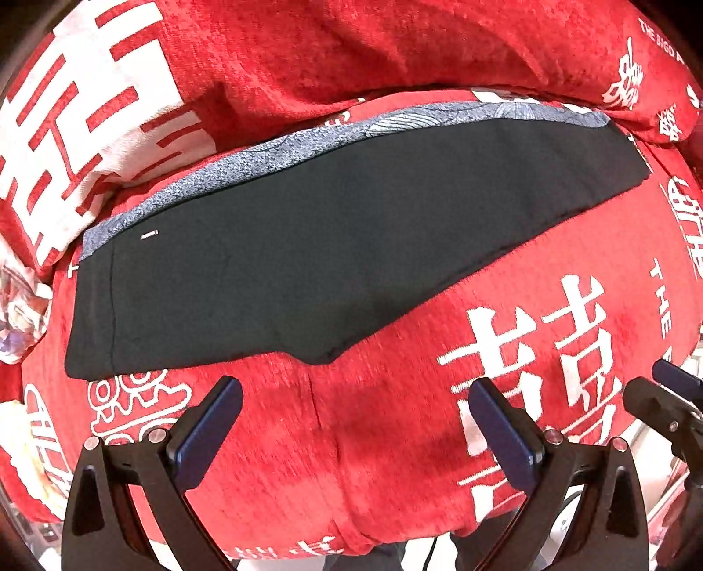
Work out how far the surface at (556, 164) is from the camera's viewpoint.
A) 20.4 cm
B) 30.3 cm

A

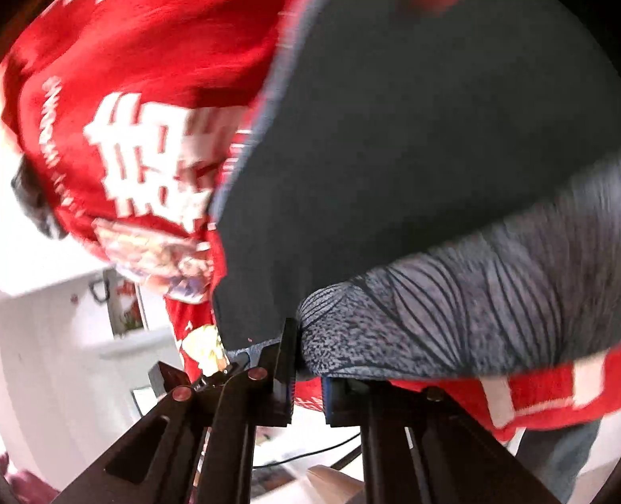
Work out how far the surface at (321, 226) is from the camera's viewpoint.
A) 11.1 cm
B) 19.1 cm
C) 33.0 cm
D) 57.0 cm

B

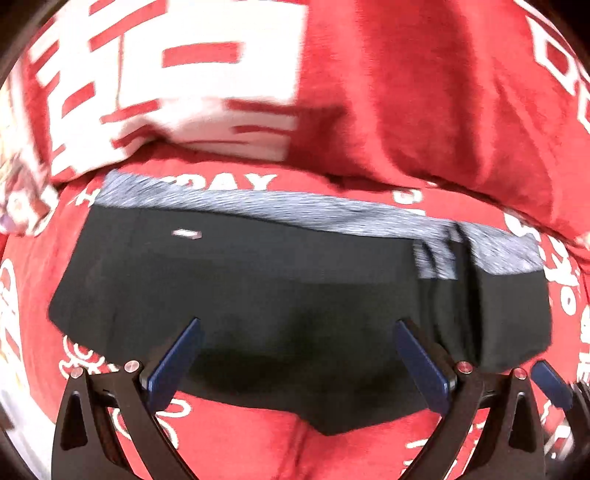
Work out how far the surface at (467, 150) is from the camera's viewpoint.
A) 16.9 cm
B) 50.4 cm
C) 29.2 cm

A

